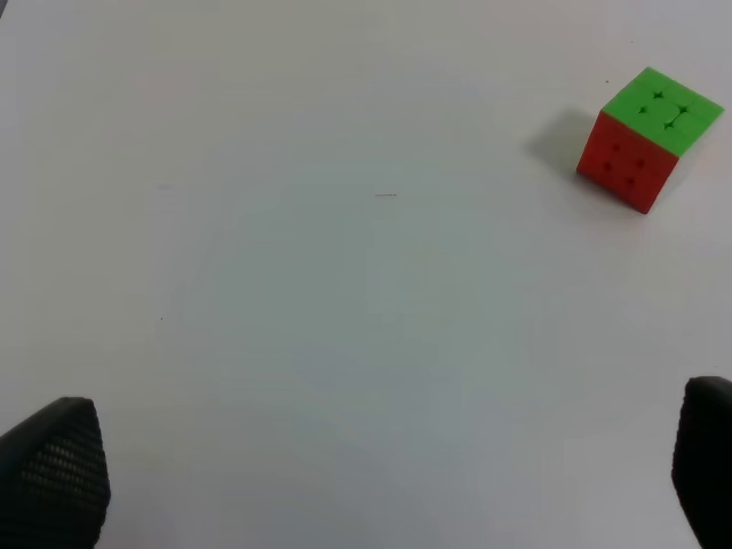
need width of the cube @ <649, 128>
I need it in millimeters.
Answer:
roughly 74mm
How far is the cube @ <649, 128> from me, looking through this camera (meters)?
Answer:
Somewhere near 0.403m.
